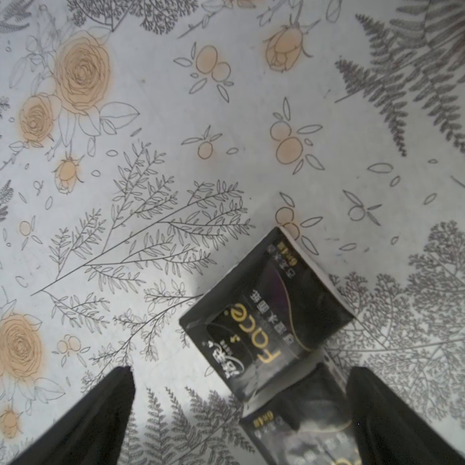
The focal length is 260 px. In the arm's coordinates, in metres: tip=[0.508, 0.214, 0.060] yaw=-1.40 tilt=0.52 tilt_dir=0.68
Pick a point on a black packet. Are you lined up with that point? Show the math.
Black packet: pixel (271, 312)
Spot straight below the gripper: (252, 358)
Offset right in the image ≈ 0.008 m
Offset up in the image ≈ 0.020 m
Image right, in the arm's axes = (cos(yaw), sin(yaw)) = (cos(-1.40), sin(-1.40)) = (0.170, -0.985)
Image up, in the arm's axes = (-sin(yaw), cos(yaw)) = (0.985, 0.170)
Move = offset right × image right + offset up × image up = 0.008 × (0.170, -0.985) + 0.020 × (0.985, 0.170) = (0.021, -0.004) m
Target = tip + move = (0.508, 0.214) + (0.021, -0.004) = (0.529, 0.210) m
Distance to move = √(0.021² + (-0.004)²) = 0.021 m
Lined up (within 0.02 m)? 0.021 ≥ 0.02, so no
